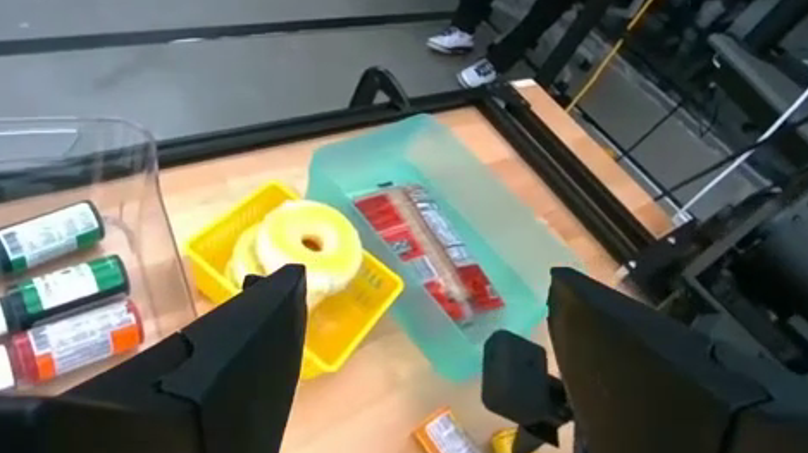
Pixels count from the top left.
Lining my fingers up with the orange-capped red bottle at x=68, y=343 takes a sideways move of 8.5 in left.
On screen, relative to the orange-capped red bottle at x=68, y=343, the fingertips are higher.
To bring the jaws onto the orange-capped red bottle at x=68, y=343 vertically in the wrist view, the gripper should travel 6.6 in down.
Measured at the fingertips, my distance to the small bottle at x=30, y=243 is 15.9 in.
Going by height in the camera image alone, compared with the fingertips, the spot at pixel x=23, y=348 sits lower.
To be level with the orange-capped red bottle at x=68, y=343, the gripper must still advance 8.6 in.
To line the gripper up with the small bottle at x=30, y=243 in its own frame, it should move 10.5 in left and 4.8 in down.
